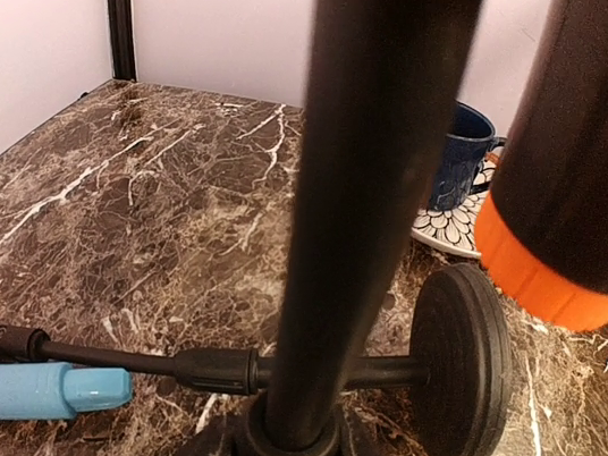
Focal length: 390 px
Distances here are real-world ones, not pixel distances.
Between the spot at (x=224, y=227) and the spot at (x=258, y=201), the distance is 4.7 cm.
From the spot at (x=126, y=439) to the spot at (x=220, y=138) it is 33.4 cm.
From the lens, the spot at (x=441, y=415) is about 16.6 cm away.
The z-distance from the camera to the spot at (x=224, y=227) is 32.7 cm.
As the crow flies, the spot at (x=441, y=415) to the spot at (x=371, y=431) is 6.1 cm.
